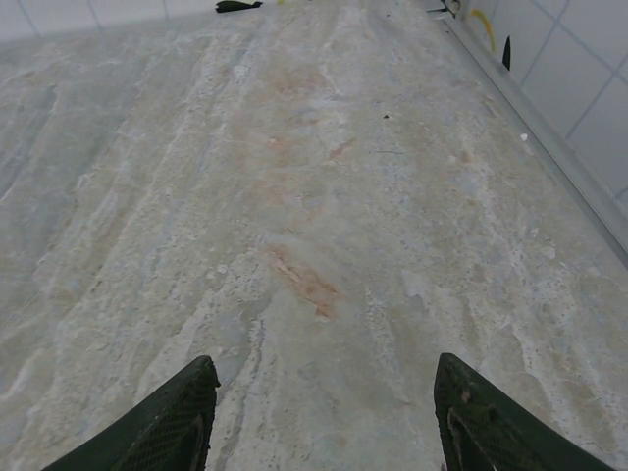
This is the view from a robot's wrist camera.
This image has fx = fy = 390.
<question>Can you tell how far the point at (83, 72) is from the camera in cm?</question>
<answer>32.9 centimeters</answer>
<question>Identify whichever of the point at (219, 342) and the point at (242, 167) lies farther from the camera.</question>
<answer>the point at (242, 167)</answer>
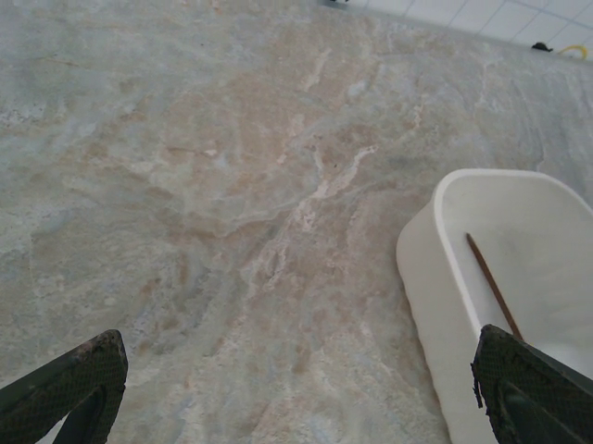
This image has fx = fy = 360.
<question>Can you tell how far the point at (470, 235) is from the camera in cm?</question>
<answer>31.1 centimeters</answer>
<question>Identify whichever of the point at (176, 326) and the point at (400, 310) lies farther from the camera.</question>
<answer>the point at (400, 310)</answer>
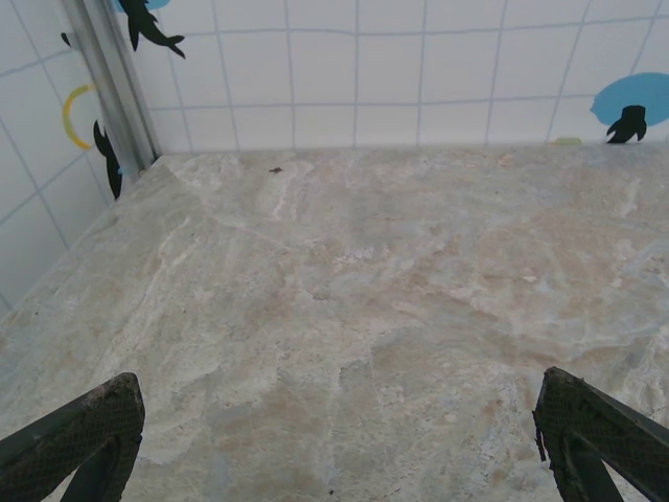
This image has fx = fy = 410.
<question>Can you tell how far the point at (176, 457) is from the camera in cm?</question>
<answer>19.5 centimeters</answer>
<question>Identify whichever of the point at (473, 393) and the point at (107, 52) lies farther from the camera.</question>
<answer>the point at (107, 52)</answer>
